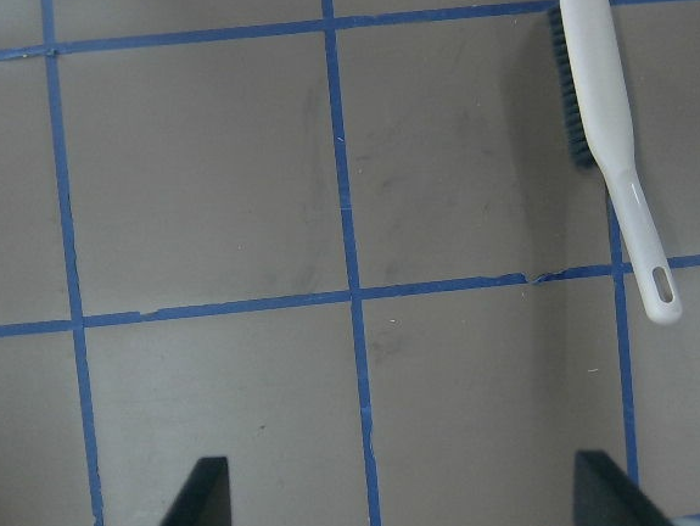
Prompt: Pixel (146, 4) is how far from the camera? Tell me briefly.
Response: Estimated at 493 mm.

Prompt: Distance of pixel (505, 451) relative to pixel (146, 4)? Tell me briefly.
Response: Somewhere around 511 mm.

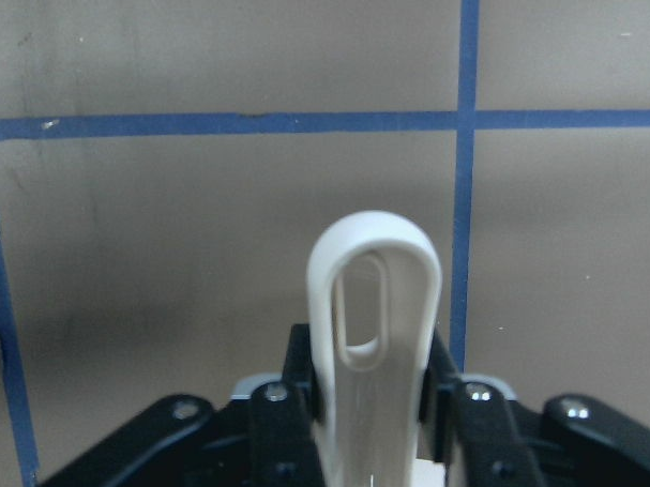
Prompt: Pixel (194, 62) is how far from the camera? Tell me briefly.
Response: Estimated at 232 mm.

Prompt: Distance of pixel (191, 152) relative to pixel (166, 302)? Tell me briefly.
Response: Somewhere around 76 mm.

